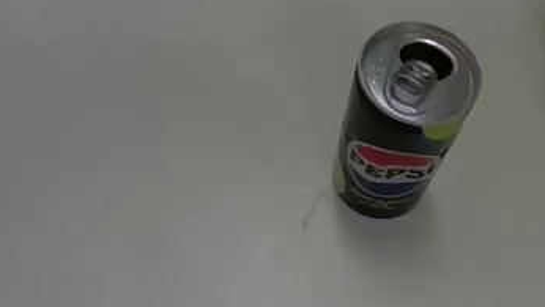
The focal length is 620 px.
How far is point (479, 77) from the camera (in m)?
0.258
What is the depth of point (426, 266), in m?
0.324
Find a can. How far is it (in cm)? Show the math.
Position in the image: (407, 96)
Edge pixels: (348, 103), (454, 139)
Size in the image = √((454 − 348)² + (139 − 103)²) = 112 px
Actual size ≈ 4.8 cm
Distance from the camera = focal length × actual size ÷ size in the image = 620 × 4.8 ÷ 112 = 26.6 cm
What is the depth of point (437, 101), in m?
0.251
